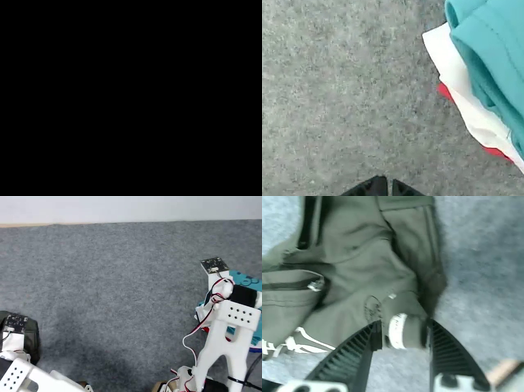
<question>How far away does the white shirt at <467, 103> sit from the point where this was shot, in inches?</question>
<answer>7.2 inches</answer>
<question>Who is nearer to the camera, the point at <443, 19> or the point at <469, 112>?</question>
<answer>the point at <469, 112></answer>
<question>how far away is the point at <279, 107> from the camera in this shot
Give it in inches.</question>
<answer>9.2 inches</answer>
<question>Which object lies further away from the lens, the point at <279, 11> or the point at <503, 139>?</question>
<answer>the point at <279, 11></answer>
